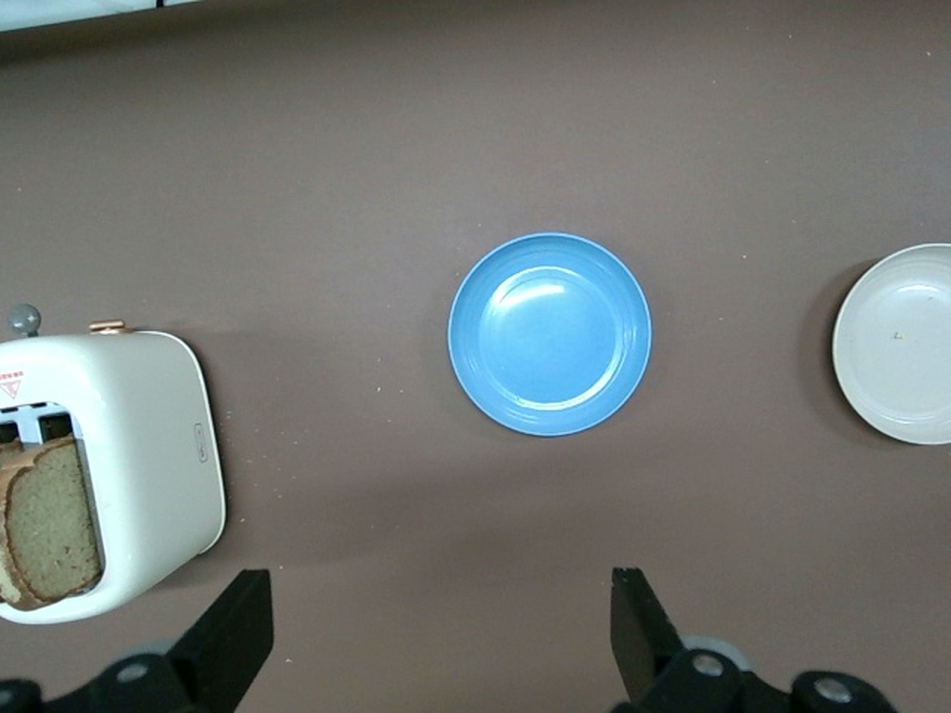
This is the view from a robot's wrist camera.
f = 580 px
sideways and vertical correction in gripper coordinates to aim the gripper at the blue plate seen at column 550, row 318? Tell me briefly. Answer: Move 79 mm to the right and 70 mm up.
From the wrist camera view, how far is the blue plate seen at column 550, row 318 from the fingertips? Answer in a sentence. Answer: Measured from the fingertips, the blue plate is 436 mm away.
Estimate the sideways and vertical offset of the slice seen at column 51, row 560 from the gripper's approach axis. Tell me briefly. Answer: Shift 290 mm to the left and 96 mm down.
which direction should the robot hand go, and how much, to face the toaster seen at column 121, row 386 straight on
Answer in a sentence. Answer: The gripper is lined up with the toaster once it moves 279 mm to the left and 17 mm up.
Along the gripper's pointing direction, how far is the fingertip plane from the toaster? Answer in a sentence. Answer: The forward distance from the fingertips along the tool axis to the toaster is 296 mm.
